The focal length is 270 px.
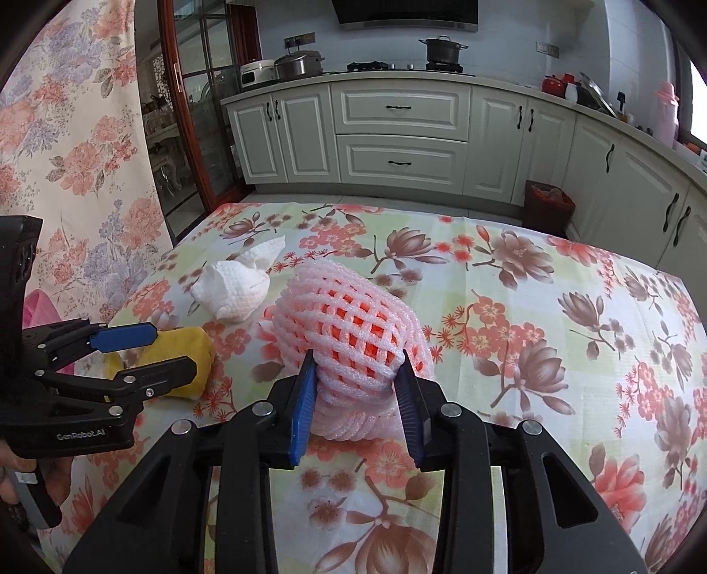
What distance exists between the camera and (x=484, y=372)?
16.8 cm

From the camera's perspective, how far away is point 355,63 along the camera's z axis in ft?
3.854

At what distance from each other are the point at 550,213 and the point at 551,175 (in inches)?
11.18

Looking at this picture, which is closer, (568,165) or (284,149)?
(568,165)

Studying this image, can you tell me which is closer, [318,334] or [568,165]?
[318,334]

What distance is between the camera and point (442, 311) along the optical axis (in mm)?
209

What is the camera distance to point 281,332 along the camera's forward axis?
124 mm

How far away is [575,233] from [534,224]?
22.7 cm

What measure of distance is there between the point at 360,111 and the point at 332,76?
0.850 feet

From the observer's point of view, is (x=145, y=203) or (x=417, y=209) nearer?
(x=145, y=203)

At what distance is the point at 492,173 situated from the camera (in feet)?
4.054

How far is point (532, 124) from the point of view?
0.956m

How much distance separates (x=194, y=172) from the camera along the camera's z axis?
58.83 inches

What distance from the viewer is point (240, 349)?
20.0 centimetres

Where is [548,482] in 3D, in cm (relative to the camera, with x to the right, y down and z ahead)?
(4.6, 4.6, 4.1)

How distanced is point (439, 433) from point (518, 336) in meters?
0.155

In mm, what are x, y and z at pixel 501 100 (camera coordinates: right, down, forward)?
(714, -931, 940)
